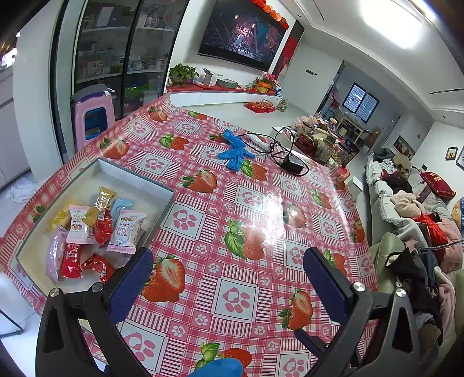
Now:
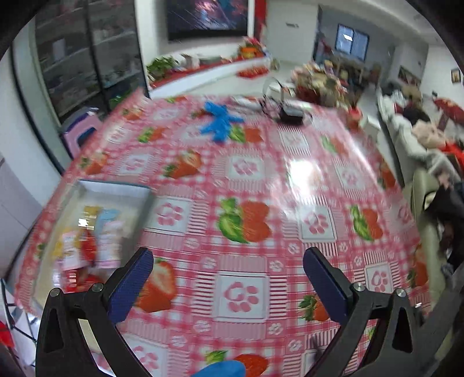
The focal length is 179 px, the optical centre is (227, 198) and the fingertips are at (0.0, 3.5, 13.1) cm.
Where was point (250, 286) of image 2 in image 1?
[244, 293]
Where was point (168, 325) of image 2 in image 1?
[170, 315]
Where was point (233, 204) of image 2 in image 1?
[237, 225]
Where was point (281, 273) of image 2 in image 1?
[268, 287]
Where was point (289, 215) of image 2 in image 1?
[279, 245]
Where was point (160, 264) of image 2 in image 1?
[171, 260]
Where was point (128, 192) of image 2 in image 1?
[147, 188]
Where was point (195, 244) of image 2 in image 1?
[203, 250]
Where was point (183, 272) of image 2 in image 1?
[190, 271]
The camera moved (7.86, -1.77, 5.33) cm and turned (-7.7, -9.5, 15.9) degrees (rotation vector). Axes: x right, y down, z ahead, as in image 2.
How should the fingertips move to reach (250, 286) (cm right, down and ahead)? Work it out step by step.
In image 1: (244, 293)
Lens distortion: too large to triangulate
Depth by eye ≈ 22.1 cm
Right of the camera ≈ 3.1 cm
Down from the camera ≈ 12.1 cm
From the fingertips = (right, down, depth) − fingertips = (3.1, 12.1, 22.1) − (0.0, 3.5, 13.1) = (3.1, 8.6, 9.0) cm
Between the fingers? no
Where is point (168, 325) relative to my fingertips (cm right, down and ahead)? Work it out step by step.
In image 1: (170, 315)
Lens distortion: too large to triangulate
Depth by eye ≈ 18.4 cm
Right of the camera ≈ -8.0 cm
Down from the camera ≈ 17.0 cm
From the fingertips = (right, down, depth) − fingertips = (-8.0, 17.0, 18.4) − (0.0, 3.5, 13.1) = (-8.0, 13.5, 5.3) cm
Between the fingers? no
